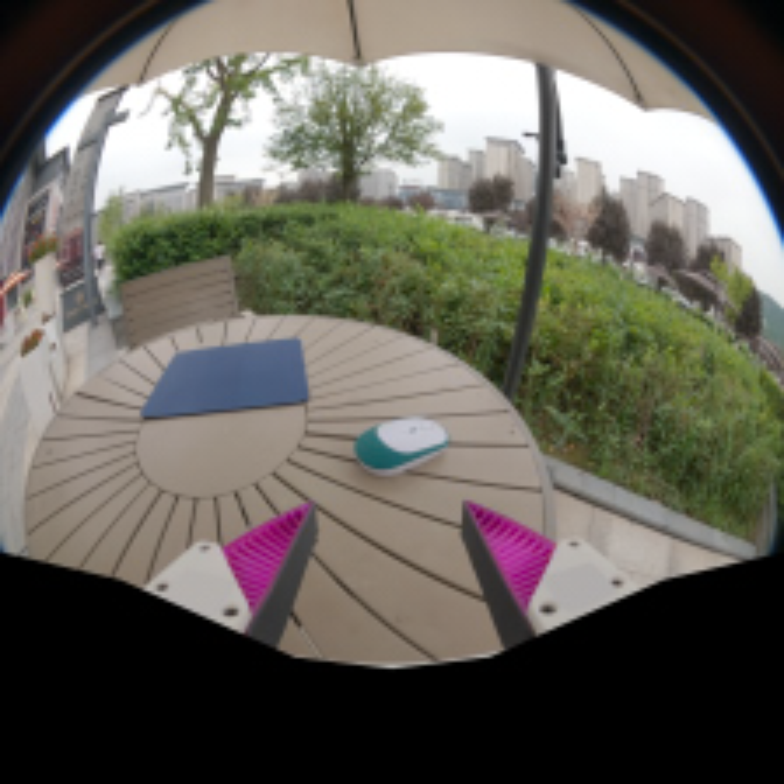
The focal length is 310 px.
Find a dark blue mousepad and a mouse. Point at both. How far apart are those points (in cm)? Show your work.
Dark blue mousepad: at (250, 372), depth ~ 43.4 cm
Mouse: at (393, 446), depth ~ 28.8 cm
Offset across the image ~ 23.3 cm
Depth offset = 43.4 - 28.8 = 14.6 cm
Distance = sqrt(offset across the image**2 + depth offset**2) = sqrt(23.3**2 + 14.6**2) = 27.5 cm
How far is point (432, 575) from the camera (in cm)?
20.4
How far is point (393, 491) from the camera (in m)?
0.276
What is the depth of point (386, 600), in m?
0.184
